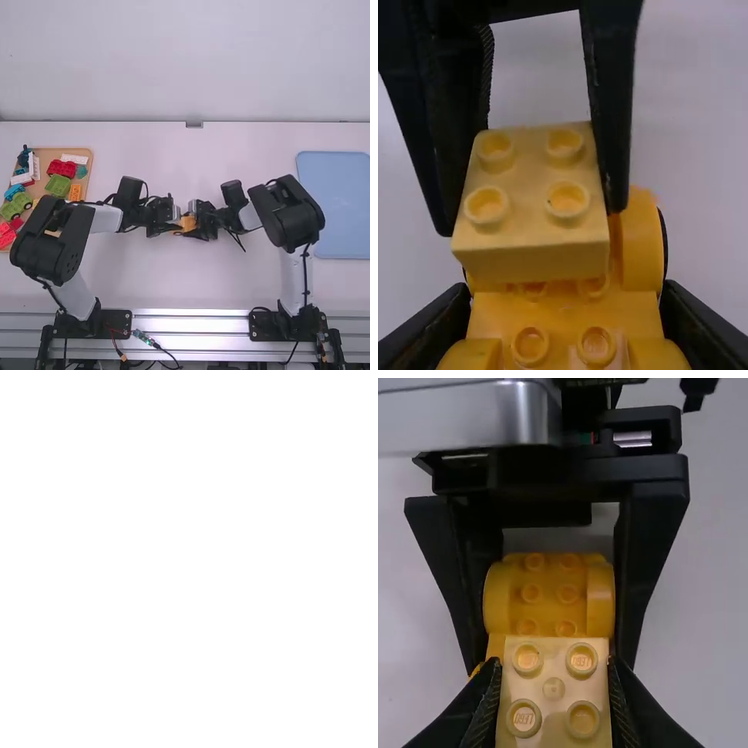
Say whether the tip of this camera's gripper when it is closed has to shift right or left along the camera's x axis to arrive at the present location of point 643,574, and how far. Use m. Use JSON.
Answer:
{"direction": "right", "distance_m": 0.033}

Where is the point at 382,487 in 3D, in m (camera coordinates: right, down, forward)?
(-0.127, -0.053, 0.204)

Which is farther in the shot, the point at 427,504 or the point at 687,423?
the point at 687,423

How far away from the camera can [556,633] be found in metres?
0.101

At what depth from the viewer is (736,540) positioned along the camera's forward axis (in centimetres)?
17.4

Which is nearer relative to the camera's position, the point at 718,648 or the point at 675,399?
the point at 718,648

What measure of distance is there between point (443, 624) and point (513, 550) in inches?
2.17

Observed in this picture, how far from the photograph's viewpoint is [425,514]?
0.109 metres

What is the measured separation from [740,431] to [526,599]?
210mm

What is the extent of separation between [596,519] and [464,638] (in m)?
0.104

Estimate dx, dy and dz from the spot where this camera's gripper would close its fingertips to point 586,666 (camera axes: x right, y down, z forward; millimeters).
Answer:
(11, -5, -5)

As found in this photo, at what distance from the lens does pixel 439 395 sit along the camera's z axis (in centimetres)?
5.3

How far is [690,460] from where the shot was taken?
20.8cm

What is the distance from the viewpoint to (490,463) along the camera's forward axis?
0.107 meters

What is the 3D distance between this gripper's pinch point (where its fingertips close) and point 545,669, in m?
0.007

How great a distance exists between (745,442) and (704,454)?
0.107ft

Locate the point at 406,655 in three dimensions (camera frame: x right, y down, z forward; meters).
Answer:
(-0.077, 0.046, 0.144)

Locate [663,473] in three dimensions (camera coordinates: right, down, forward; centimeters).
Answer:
(3.3, -2.9, 9.9)

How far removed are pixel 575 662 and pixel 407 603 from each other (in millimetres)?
112

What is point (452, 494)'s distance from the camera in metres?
0.110

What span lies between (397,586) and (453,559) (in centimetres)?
7.3

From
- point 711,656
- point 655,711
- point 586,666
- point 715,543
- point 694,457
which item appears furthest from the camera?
point 694,457

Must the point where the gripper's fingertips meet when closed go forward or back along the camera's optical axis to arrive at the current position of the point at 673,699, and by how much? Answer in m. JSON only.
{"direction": "forward", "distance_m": 0.038}

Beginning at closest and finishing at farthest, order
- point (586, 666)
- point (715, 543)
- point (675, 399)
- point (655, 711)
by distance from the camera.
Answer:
point (655, 711), point (586, 666), point (715, 543), point (675, 399)

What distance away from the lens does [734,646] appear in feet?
0.471

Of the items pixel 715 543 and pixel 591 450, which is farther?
pixel 715 543

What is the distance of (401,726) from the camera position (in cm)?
12.8
